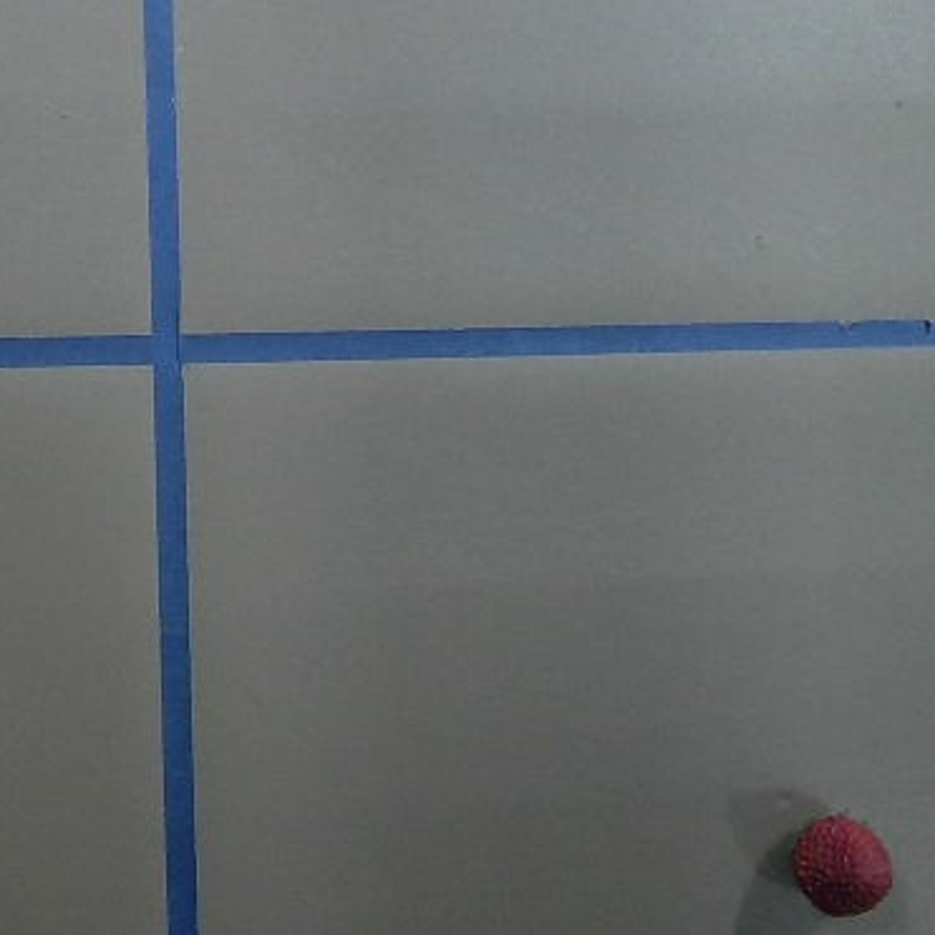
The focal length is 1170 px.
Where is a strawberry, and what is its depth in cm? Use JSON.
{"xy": [843, 863], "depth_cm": 37.4}
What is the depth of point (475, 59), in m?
0.40
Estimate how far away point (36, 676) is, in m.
0.38
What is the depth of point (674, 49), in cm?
40.5
